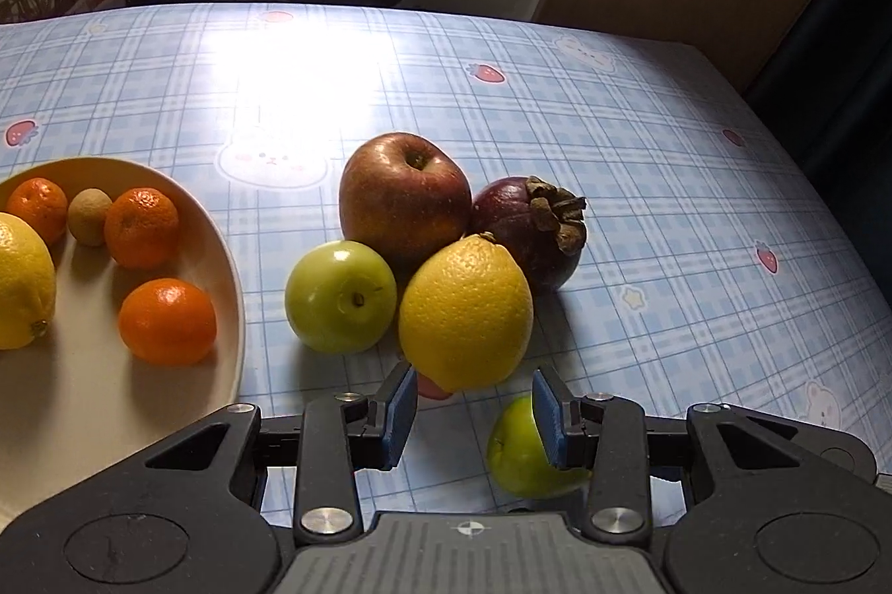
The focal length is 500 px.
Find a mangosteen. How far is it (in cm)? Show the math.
Location: (535, 228)
Edges: (496, 180), (577, 263)
Size in the image = √((577 - 496)² + (263 - 180)²) = 116 px
True size ≈ 5.5 cm
Distance from the camera = focal length × true size / size in the image = 500 × 5.5 / 116 = 23.7 cm
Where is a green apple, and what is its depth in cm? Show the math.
Location: (341, 297)
Edges: (284, 297), (397, 297)
Size in the image = 397 - 284 = 113 px
True size ≈ 4.5 cm
Distance from the camera = focal length × true size / size in the image = 500 × 4.5 / 113 = 19.9 cm
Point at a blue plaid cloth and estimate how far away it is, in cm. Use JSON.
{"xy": [681, 181], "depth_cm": 36.8}
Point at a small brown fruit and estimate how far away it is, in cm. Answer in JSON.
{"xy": [90, 216], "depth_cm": 17.8}
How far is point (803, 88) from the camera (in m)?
0.534
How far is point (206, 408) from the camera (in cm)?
17.0
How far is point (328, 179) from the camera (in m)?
0.265
